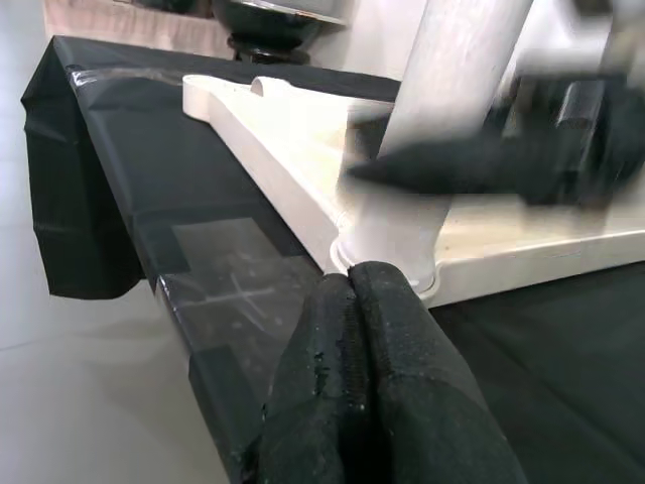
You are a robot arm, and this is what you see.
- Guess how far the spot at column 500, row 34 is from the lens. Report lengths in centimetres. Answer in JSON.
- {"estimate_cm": 14}
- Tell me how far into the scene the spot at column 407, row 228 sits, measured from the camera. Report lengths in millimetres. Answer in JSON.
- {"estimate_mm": 175}
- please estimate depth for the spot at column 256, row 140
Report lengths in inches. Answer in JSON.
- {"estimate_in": 12}
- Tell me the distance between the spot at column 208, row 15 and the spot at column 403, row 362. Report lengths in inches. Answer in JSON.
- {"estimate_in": 52}
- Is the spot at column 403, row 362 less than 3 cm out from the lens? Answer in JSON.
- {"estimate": false}
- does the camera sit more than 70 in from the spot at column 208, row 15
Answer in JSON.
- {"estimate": false}
